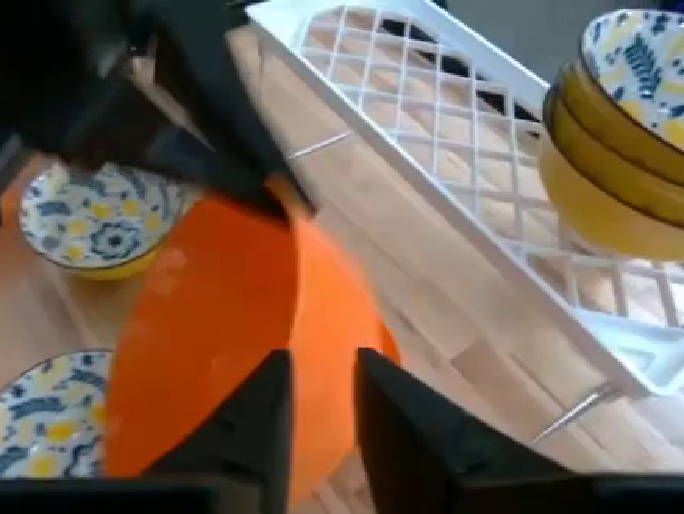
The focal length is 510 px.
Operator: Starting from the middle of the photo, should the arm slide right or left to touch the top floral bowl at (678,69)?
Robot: right
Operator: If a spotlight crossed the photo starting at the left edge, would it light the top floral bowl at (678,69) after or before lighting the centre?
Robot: after
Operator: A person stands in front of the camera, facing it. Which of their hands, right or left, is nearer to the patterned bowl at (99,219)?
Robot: right
